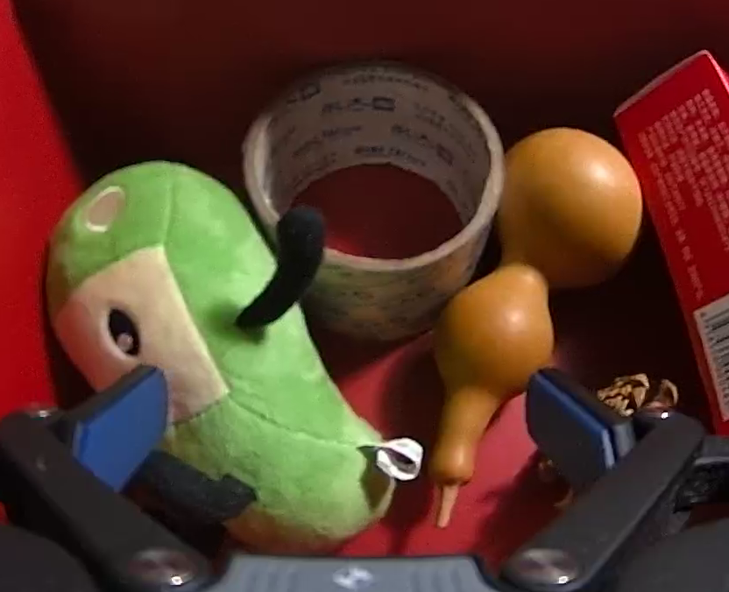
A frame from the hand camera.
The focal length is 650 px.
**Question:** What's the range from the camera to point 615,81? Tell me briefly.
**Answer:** 24.0cm.

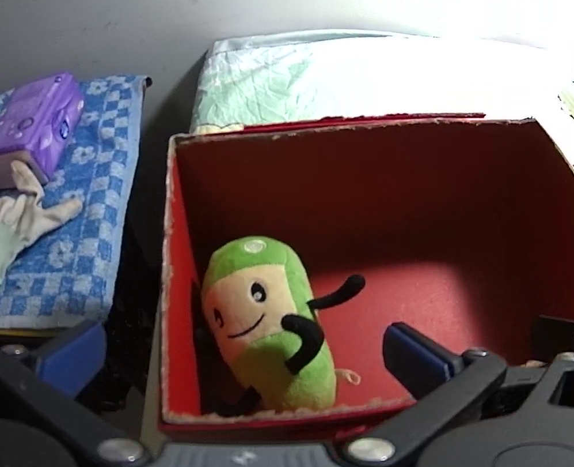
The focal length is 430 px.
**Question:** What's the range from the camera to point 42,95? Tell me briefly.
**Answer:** 45.8cm.

